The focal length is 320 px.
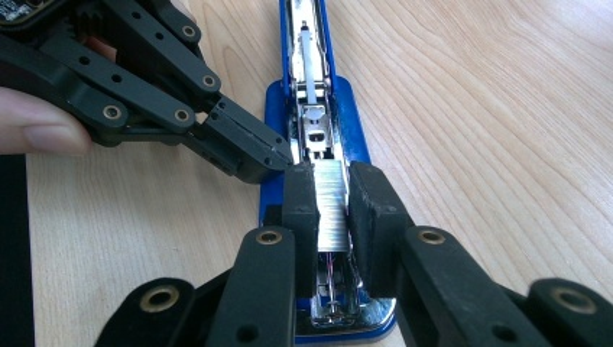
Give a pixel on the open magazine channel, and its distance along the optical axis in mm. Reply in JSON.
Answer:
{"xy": [314, 138], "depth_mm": 134}

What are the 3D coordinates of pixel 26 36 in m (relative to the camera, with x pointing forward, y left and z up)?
(0.093, 0.083, 0.040)

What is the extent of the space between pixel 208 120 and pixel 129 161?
0.080 metres

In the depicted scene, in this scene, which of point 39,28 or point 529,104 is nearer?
point 39,28

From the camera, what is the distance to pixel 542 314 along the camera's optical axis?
0.054 m

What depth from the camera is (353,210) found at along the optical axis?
0.088 metres

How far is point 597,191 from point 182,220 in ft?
0.675

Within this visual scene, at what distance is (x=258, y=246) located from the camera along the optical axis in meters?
0.067

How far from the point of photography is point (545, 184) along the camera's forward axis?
0.516ft

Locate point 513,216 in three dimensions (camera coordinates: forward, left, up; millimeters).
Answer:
(150, -100, -21)

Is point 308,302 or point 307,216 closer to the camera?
point 307,216

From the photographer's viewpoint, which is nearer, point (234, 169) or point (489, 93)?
point (234, 169)

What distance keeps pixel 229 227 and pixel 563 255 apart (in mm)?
154

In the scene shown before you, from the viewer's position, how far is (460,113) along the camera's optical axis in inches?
7.03

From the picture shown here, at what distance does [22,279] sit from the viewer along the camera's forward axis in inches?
5.56

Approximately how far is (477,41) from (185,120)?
19.3 centimetres

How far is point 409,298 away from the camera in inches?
2.67

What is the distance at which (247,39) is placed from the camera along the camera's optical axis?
0.210 metres
